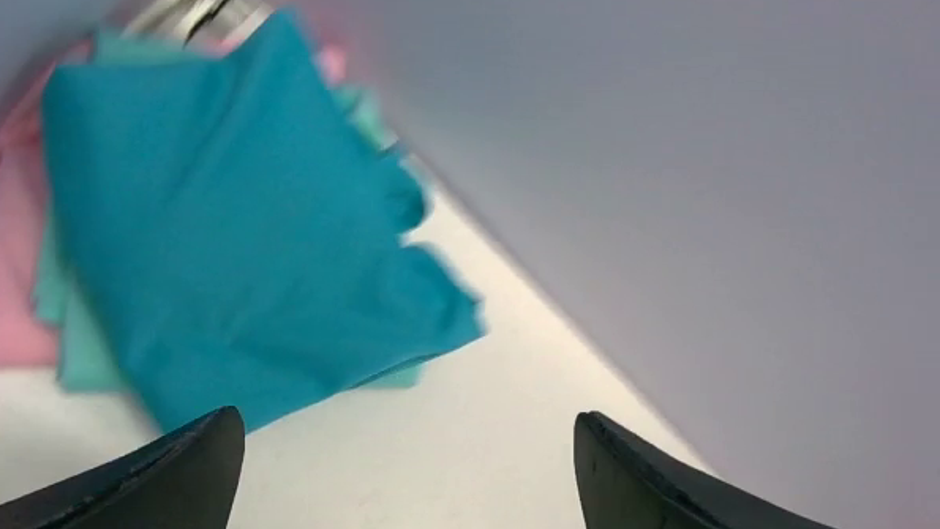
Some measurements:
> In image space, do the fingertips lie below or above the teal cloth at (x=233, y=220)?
below
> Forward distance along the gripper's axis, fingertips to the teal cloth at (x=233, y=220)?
6.8 in
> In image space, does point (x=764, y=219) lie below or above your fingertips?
above
